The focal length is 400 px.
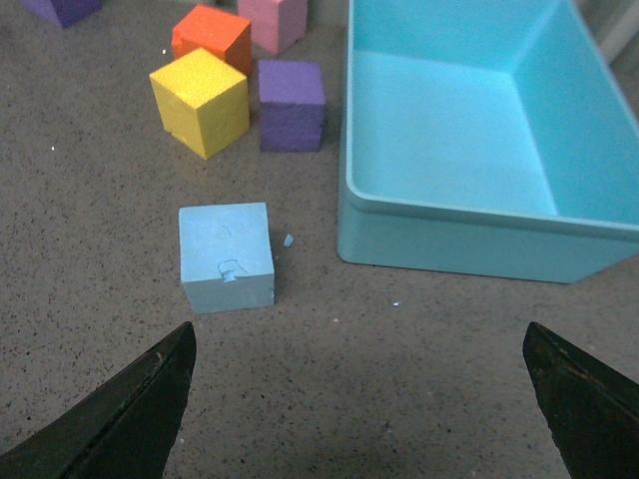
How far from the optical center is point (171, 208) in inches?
13.25

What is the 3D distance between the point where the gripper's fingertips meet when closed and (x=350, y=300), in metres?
0.212

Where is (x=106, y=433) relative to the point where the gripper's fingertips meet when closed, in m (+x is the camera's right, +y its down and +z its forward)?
(-0.043, 0.009, -0.036)

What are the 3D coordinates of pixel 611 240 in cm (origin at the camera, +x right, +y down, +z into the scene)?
(19.8, -0.2, 26.8)

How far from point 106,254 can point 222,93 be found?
0.160 meters

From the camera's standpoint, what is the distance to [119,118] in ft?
1.259

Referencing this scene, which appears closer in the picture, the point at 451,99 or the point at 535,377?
the point at 535,377

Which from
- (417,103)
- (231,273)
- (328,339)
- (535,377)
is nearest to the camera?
(535,377)

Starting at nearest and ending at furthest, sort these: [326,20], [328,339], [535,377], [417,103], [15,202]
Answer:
[535,377], [328,339], [15,202], [417,103], [326,20]

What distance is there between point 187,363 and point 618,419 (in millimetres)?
89

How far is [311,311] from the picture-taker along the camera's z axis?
303 mm

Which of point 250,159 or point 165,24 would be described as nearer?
point 250,159

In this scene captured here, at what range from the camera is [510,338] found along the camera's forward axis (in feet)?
1.017

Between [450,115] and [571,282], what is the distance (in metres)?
0.219

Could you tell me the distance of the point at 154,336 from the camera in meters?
0.280

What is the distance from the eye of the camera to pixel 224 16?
38.5cm

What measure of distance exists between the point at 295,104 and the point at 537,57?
1.020 ft

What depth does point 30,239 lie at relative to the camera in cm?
30.6

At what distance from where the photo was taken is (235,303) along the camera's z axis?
0.286 metres

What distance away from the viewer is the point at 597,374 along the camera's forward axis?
7.8 cm

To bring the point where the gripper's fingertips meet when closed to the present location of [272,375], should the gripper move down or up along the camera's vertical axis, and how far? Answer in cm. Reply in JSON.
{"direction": "down", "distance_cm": 6.9}

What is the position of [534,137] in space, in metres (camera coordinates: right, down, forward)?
(0.239, -0.119, 0.439)

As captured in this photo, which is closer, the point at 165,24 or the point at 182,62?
the point at 182,62

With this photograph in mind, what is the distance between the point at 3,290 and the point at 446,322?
1.081 feet

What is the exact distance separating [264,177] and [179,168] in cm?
7.7

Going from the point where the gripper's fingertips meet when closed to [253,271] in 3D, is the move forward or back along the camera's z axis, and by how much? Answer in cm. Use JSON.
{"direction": "forward", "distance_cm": 15.2}

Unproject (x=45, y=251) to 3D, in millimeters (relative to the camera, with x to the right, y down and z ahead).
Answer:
(-211, 6, 303)
